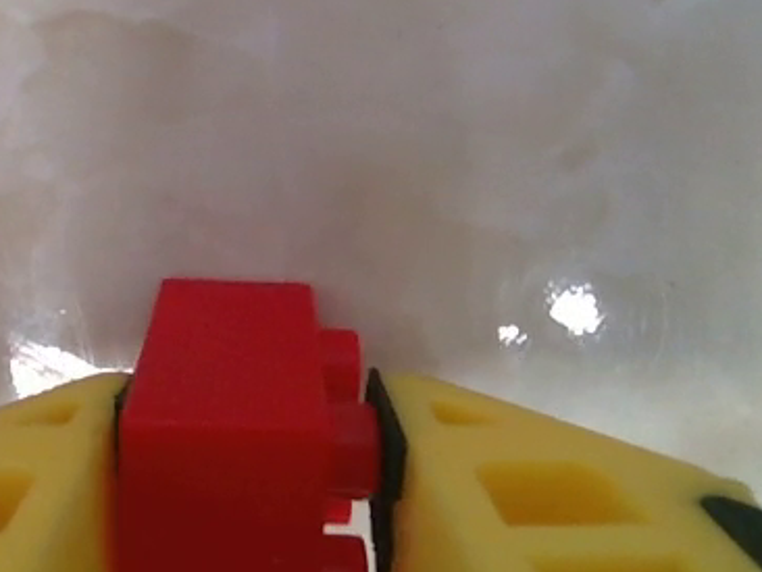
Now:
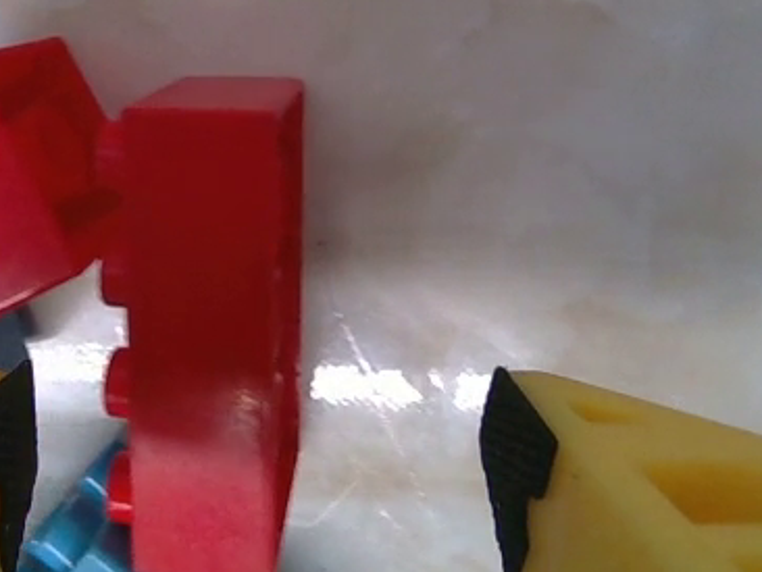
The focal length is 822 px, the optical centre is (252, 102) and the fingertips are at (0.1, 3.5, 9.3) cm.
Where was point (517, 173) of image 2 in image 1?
[122, 229]
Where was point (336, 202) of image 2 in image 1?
out of view
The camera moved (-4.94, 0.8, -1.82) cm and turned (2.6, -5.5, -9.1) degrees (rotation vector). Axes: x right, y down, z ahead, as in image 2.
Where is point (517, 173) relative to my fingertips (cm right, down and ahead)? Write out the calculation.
Match in image 1: (122, 229)
Lens distortion: small
With the camera's turn undone = (122, 229) rotated by (-2.6, 5.5, 9.1) degrees = (180, 250)
Disparity in x = 180 - 517 = -337 px
Pixels from centre = 180 - 252 = -72 px
Depth = (focal length * move right - pixels from centre * move ahead) / disparity = (822 * (-4.94) - (-72) * (-1.82)) / (-337) = (-4060.68 - 131.04) / (-337) = -4191.72 / (-337) = 12.4 cm
Right of the camera = (x - centre x) * depth / focal length = (517 - 252) * 12.4 / 822 = 4.0 cm
Down from the camera = (y - centre y) * depth / focal length = (173 - 102) * 12.4 / 822 = 1.1 cm
Offset = (right, down, depth) - fingertips = (4.0, 1.1, 12.4) - (0.1, 3.5, 9.3) = (3.9, -2.4, 3.1) cm
Would the fingertips close on that exact spot? no
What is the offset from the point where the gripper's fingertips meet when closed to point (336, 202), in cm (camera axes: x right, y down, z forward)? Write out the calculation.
Match in image 1: out of view, so can't triangulate
Depth: about 12.9 cm
Right of the camera = (x - centre x) * depth / focal length = (336 - 252) * 12.9 / 822 = 1.3 cm
Down from the camera = (y - centre y) * depth / focal length = (202 - 102) * 12.9 / 822 = 1.6 cm
Offset = (right, down, depth) - fingertips = (1.3, 1.6, 12.9) - (0.1, 3.5, 9.3) = (1.2, -1.9, 3.6) cm
Would the fingertips close on that exact spot? no
